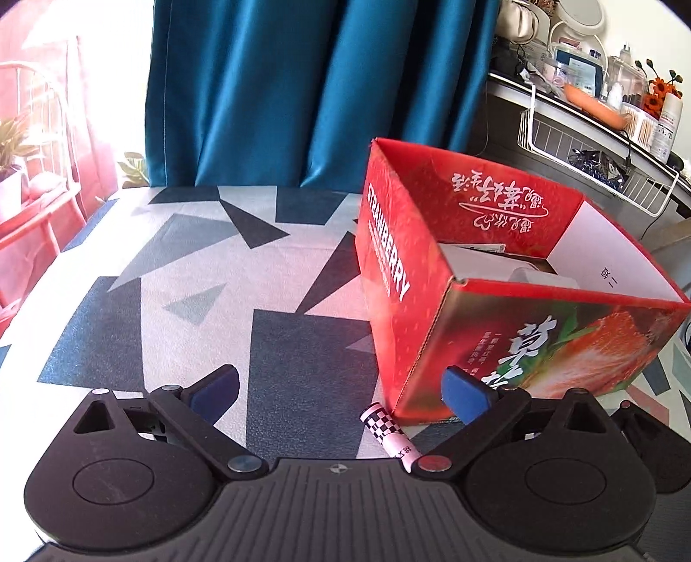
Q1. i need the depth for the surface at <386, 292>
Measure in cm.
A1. 22.7cm

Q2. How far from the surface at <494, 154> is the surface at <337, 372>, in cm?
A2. 87.4cm

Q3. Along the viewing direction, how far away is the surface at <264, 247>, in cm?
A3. 34.2cm

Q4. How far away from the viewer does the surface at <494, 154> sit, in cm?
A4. 81.3cm

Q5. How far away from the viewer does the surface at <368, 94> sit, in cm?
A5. 36.9cm

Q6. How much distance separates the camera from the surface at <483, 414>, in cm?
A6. 7.6cm

